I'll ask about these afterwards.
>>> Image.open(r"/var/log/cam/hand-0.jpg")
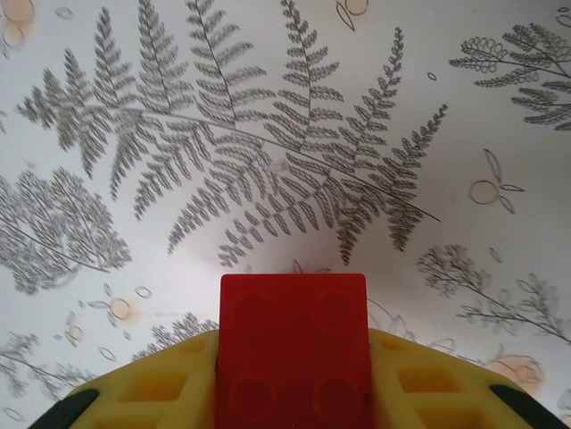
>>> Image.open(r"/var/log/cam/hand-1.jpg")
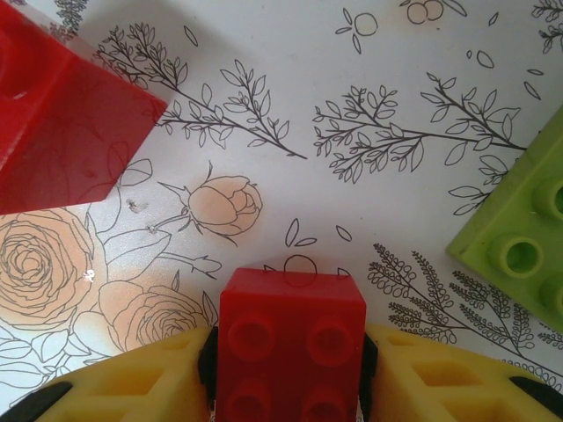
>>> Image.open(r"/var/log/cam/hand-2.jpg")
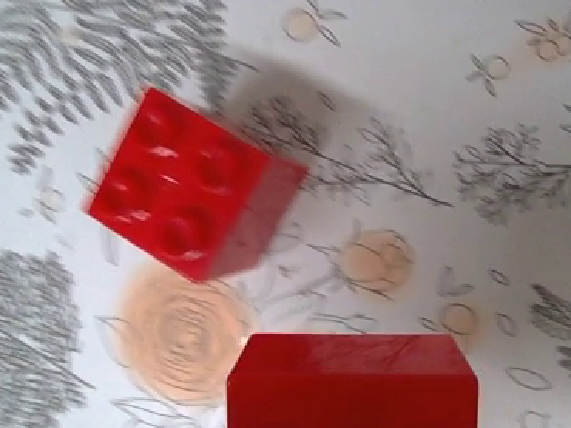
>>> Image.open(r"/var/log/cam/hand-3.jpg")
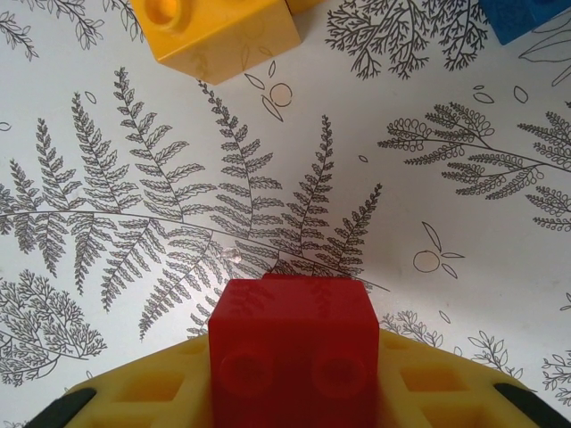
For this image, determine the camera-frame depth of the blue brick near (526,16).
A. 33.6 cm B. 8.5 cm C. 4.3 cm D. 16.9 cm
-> B.
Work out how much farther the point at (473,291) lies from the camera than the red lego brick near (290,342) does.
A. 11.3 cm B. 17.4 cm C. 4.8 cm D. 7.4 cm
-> C.
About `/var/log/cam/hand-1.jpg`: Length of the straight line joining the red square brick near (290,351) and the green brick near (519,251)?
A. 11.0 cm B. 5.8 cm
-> B.
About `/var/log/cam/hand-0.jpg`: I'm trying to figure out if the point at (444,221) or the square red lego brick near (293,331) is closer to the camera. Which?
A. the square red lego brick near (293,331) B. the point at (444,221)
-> A.
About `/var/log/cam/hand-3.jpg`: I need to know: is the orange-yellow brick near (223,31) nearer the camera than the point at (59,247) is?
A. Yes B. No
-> A.
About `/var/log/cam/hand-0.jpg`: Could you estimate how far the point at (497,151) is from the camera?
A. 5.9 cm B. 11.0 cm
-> B.
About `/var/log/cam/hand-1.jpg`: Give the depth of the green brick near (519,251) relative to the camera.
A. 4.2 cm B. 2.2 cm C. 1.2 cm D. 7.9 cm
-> D.
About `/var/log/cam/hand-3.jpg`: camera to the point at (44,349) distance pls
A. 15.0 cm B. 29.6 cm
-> A.
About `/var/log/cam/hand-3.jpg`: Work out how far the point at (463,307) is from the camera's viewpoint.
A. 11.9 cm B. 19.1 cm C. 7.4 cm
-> A.
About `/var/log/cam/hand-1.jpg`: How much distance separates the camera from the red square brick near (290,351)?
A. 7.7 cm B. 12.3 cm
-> A.
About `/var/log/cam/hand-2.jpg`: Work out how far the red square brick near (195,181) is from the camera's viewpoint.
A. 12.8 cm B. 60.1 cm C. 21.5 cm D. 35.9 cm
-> A.
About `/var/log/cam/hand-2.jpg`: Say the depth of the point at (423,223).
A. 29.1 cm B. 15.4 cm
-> B.
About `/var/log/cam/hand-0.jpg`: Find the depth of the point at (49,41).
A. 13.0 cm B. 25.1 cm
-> A.
